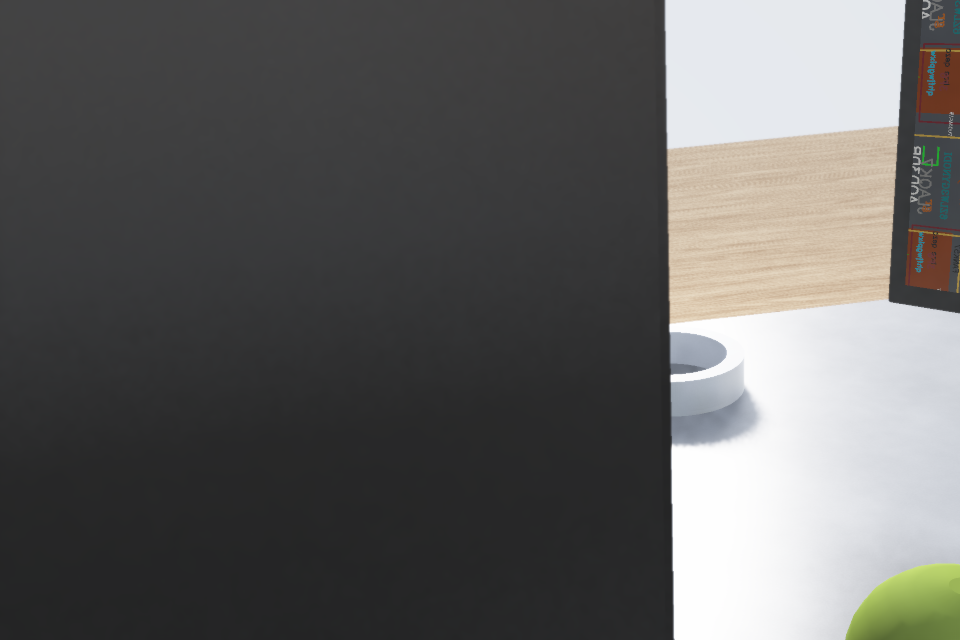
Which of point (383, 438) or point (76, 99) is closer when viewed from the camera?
point (76, 99)

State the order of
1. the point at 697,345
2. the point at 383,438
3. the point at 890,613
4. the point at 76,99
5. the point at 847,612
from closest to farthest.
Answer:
the point at 76,99, the point at 383,438, the point at 890,613, the point at 847,612, the point at 697,345

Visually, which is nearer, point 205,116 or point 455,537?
point 205,116

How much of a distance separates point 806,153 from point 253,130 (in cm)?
507.7

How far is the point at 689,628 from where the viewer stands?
0.495 metres

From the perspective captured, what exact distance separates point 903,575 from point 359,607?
0.244 metres

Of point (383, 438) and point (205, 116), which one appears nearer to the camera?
point (205, 116)

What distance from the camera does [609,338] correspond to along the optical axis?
0.770 feet

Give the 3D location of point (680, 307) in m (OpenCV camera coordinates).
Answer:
(0.586, -0.037, 3.230)

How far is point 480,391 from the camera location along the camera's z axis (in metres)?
0.234

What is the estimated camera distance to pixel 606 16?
21.2cm

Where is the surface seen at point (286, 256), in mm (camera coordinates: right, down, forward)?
(-38, -13, 218)

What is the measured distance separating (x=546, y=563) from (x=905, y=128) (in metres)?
0.422

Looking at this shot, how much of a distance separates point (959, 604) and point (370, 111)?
286mm

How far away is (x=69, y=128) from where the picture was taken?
0.668 feet

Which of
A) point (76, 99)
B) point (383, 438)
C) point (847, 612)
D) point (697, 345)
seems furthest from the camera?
point (697, 345)

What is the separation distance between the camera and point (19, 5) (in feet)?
0.641

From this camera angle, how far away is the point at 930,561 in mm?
531

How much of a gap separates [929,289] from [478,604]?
0.434 metres

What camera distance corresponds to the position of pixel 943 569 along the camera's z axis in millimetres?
401

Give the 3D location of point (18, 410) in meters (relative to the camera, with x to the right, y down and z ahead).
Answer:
(-0.092, 0.018, 0.220)

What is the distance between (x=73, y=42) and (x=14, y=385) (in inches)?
2.69

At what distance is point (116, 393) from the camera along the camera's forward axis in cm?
22.2
